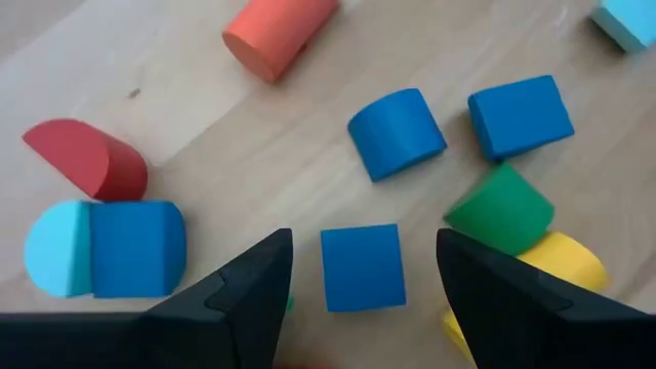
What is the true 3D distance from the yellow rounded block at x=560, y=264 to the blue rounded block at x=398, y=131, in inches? About 3.3 inches apart.
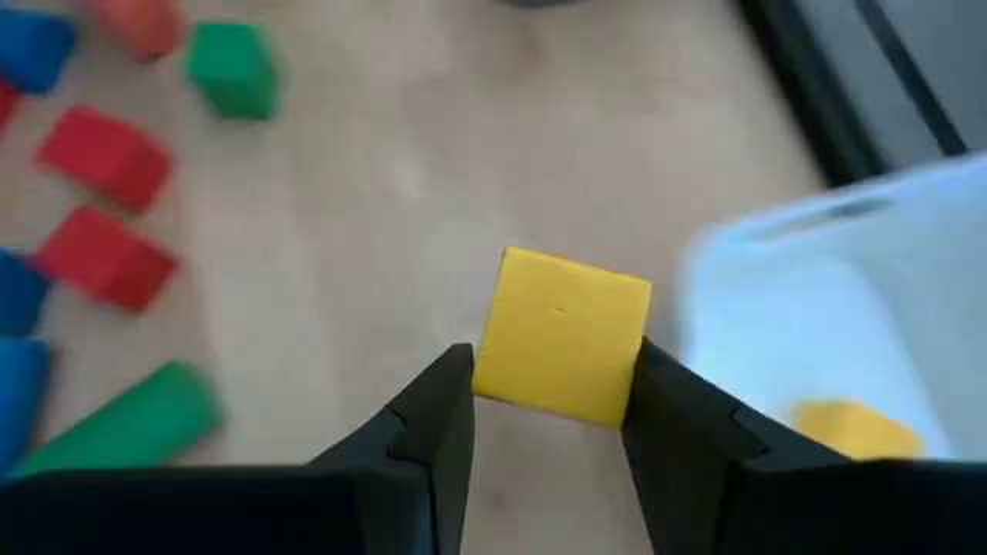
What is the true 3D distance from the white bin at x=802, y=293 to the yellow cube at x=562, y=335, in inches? About 7.4 inches apart.
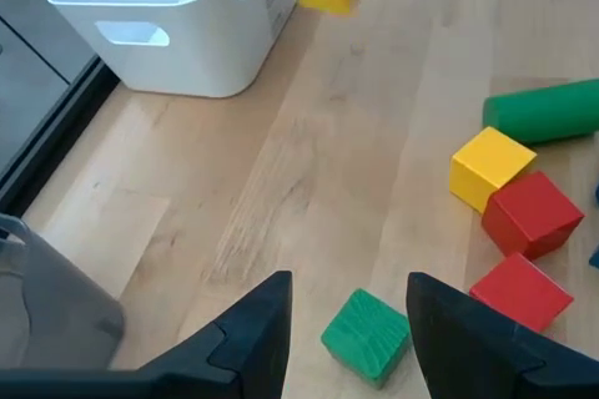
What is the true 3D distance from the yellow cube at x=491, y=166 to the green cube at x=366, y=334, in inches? About 4.2 inches apart.
